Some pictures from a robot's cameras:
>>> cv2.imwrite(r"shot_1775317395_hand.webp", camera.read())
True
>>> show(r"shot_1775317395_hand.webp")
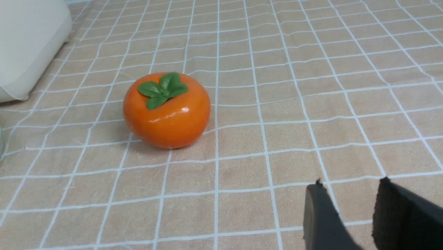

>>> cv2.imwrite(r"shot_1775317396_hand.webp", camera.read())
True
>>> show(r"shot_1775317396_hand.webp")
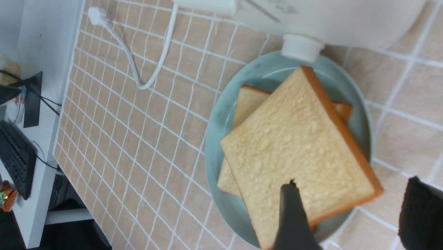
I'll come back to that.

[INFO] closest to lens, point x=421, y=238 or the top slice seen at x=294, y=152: point x=421, y=238
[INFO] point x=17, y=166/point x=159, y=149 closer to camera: point x=159, y=149
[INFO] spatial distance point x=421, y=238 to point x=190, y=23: 0.406 metres
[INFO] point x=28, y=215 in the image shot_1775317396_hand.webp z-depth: 0.934 metres
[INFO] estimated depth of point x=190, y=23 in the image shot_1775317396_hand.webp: 0.442 metres
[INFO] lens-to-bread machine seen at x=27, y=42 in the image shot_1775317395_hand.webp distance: 0.420 metres
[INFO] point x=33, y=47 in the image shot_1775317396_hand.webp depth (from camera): 1.092 metres
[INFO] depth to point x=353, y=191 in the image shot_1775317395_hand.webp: 0.262 metres
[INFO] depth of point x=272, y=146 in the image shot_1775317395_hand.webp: 0.309 metres
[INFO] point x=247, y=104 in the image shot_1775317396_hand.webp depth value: 0.323 metres
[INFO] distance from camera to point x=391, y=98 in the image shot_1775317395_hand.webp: 0.342 metres
